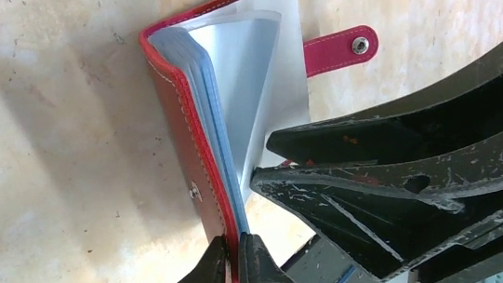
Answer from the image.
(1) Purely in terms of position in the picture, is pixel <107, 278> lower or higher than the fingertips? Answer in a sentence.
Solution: Pixel <107, 278> is lower in the picture.
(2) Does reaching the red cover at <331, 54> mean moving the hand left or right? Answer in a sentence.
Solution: Aligning the TCP with the red cover at <331, 54> requires a shift to the right.
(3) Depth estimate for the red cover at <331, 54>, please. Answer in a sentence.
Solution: Seen from the camera, the red cover at <331, 54> lies at a depth of 23.8 centimetres.
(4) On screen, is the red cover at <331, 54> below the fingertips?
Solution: No.
